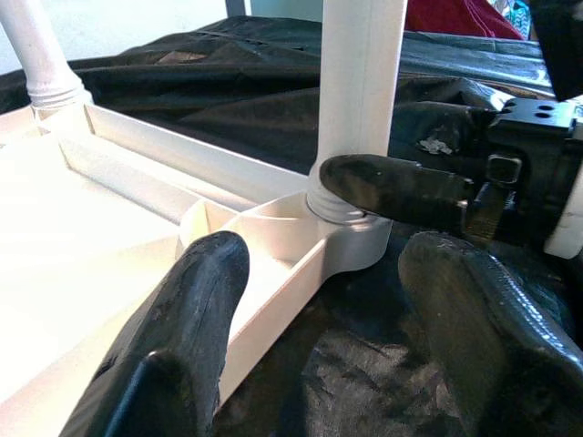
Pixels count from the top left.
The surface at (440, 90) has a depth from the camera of 13.0 in.
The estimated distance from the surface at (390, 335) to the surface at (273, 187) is 4.4 in.
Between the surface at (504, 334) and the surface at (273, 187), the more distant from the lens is the surface at (273, 187).
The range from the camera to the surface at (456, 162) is 7.7 in.
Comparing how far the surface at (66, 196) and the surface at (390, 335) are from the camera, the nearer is the surface at (390, 335).
